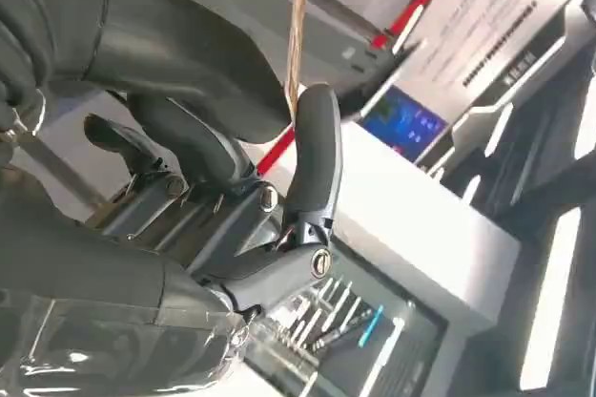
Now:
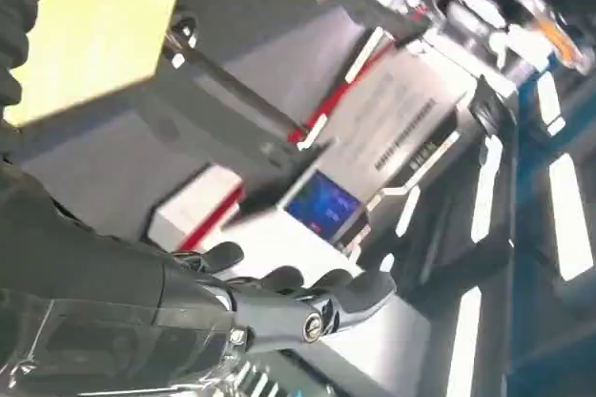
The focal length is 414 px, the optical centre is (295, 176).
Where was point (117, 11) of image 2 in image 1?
out of view
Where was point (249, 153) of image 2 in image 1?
[329, 59]
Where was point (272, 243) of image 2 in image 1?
[352, 163]
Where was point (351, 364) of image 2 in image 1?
[433, 280]
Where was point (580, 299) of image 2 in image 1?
out of view
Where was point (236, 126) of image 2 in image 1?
[316, 32]
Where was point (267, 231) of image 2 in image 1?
[347, 151]
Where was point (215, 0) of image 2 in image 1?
out of view
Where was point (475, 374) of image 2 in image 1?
[569, 295]
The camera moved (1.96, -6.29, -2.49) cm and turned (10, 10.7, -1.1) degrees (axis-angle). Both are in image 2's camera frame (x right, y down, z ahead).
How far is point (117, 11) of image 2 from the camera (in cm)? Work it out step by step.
Match in image 1: out of view, so can't triangulate
Estimated depth ≈ 55.5 cm
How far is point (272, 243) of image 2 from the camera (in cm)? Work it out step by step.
Match in image 1: (352, 163)
Lens distortion: small
Without the rotation = (352, 163) rotated by (-10, -10.7, 1.1) degrees = (274, 236)
Disparity in y = 236 - 243 = -7 px, too small to triangulate
Estimated depth ≈ 356.1 cm
